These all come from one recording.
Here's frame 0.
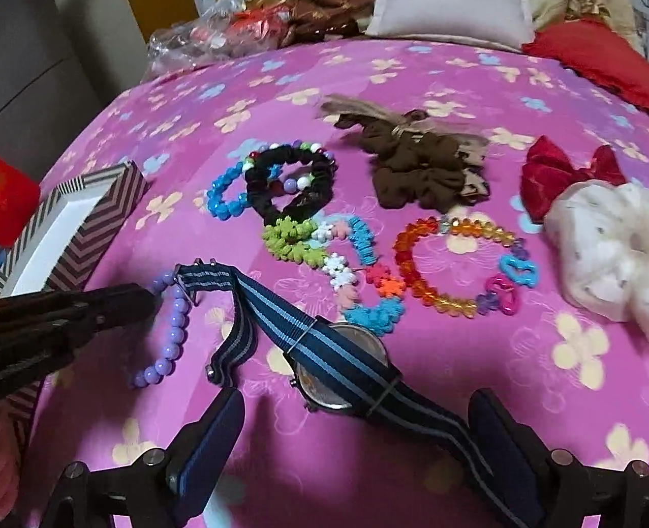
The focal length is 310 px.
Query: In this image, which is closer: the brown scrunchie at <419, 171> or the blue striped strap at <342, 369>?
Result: blue striped strap
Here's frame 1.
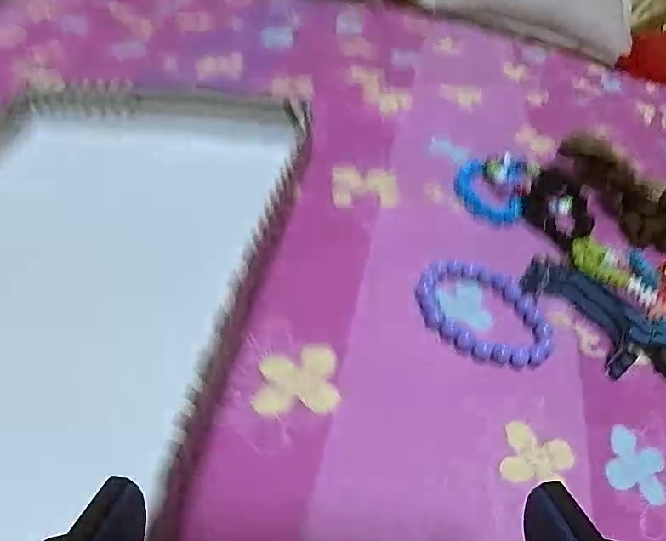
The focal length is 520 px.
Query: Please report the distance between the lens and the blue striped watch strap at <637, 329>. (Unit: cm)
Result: 24.9
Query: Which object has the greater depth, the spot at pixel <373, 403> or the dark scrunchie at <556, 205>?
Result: dark scrunchie at <556, 205>
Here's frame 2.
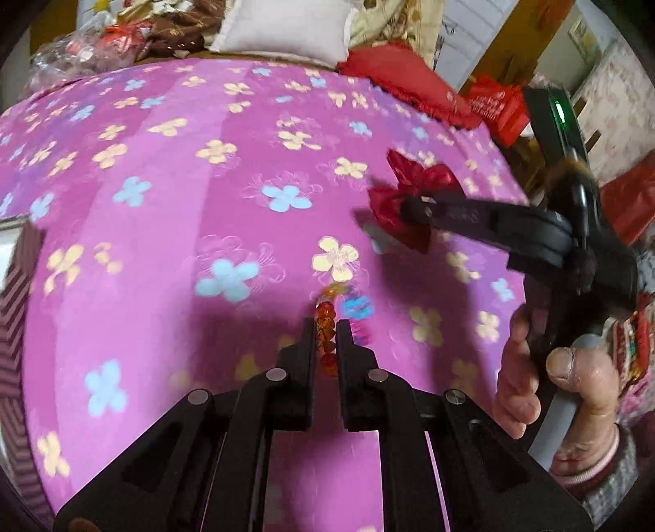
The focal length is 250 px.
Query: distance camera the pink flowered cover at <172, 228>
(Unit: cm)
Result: 17.0
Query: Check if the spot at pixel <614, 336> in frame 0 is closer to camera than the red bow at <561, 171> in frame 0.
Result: Yes.
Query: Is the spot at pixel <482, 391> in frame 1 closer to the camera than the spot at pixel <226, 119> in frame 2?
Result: Yes.
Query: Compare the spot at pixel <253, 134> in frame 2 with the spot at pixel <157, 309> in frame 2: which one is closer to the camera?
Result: spot at pixel <157, 309> in frame 2
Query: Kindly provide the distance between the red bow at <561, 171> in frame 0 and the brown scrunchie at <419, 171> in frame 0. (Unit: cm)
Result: 10.0
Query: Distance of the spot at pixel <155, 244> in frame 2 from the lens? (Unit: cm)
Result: 16.0
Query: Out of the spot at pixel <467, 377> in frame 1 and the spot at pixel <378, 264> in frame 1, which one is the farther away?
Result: spot at pixel <378, 264> in frame 1
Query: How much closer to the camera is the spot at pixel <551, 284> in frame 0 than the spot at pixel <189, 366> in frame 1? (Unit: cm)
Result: 7.6
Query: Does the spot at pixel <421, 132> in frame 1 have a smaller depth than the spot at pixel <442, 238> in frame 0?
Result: No.
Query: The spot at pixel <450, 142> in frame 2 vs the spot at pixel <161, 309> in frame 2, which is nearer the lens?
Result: spot at pixel <161, 309> in frame 2
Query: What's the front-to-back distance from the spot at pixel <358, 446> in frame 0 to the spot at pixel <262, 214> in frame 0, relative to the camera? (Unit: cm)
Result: 8.6
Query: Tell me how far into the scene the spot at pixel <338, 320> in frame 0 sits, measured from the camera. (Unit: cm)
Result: 14.7
